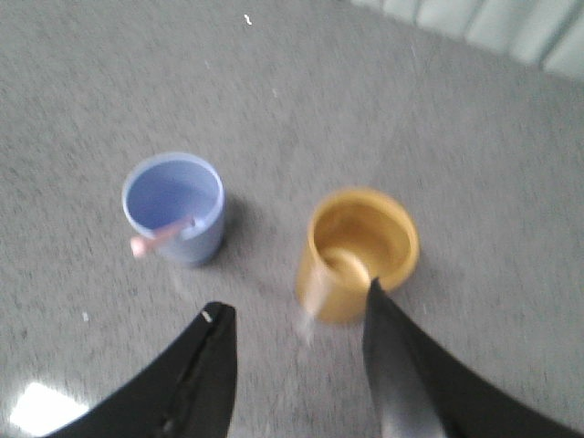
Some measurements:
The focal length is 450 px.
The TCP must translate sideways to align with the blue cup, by 10.9 cm to the left.
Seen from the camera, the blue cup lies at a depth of 40.6 cm.
